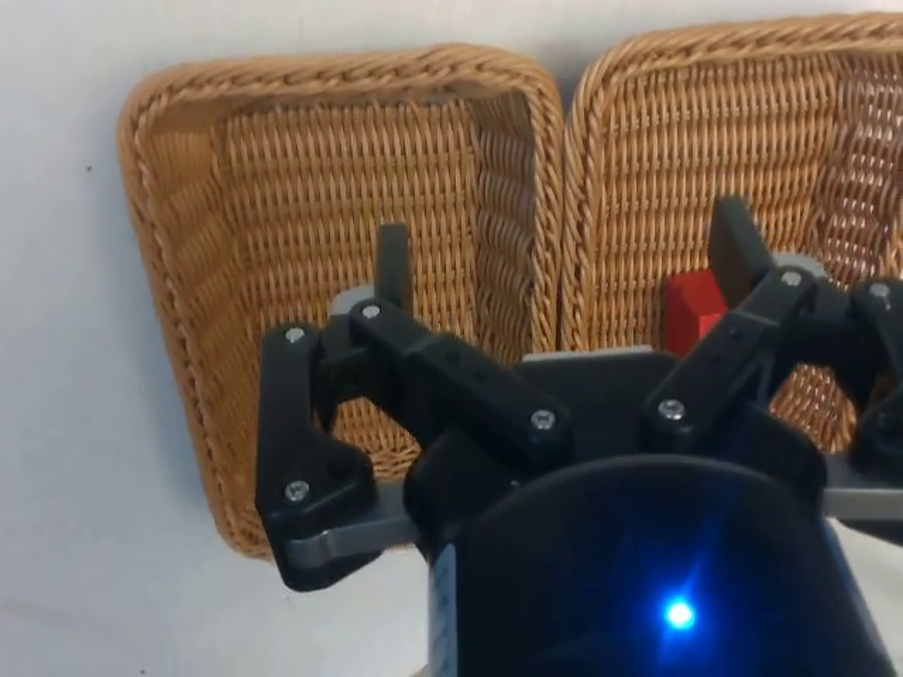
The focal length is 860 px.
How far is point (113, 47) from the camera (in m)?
0.41
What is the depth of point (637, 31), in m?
0.43
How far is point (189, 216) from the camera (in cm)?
41.5
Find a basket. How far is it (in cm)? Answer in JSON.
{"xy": [268, 165], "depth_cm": 43.4}
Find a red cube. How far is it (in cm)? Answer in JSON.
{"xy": [694, 302], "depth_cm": 47.1}
